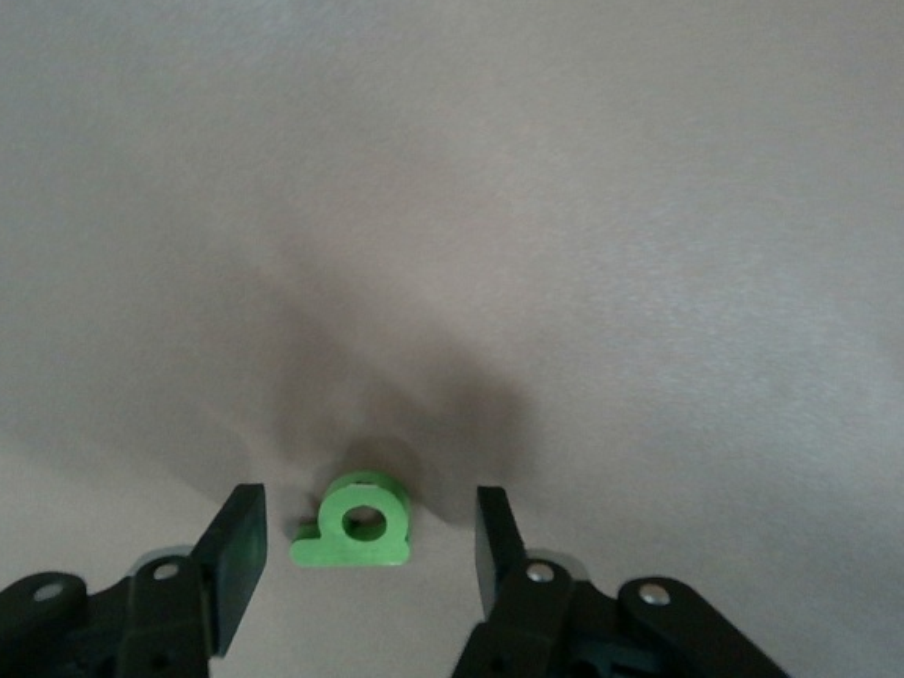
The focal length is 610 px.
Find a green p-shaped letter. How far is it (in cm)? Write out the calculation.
Position in the image: (341, 540)
Opposite edges: (349, 474), (349, 565)
Span in the image = 565 - 474 = 91 px
True span ≈ 2.5 cm
Depth = focal length * true span / span in the image = 610 * 2.5 / 91 = 16.8 cm
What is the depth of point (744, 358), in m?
0.148
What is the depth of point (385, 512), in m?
0.157
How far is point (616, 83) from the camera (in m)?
0.137
